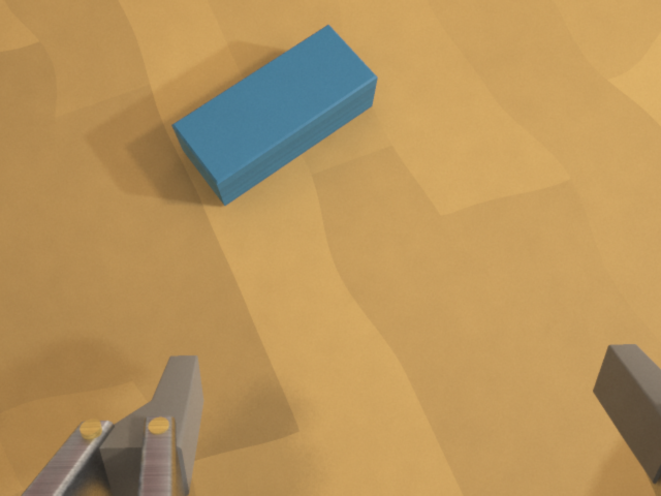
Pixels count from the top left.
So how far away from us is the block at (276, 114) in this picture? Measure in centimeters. 24.9 cm or so.
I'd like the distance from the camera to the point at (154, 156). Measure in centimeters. Estimated at 26.9 cm.
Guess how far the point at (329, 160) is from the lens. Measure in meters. It's roughly 0.272 m from the lens.
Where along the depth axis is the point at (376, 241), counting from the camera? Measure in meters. It's about 0.260 m away.
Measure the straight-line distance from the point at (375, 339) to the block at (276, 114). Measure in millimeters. Looks like 107 mm.
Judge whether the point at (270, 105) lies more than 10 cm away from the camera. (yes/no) Yes.
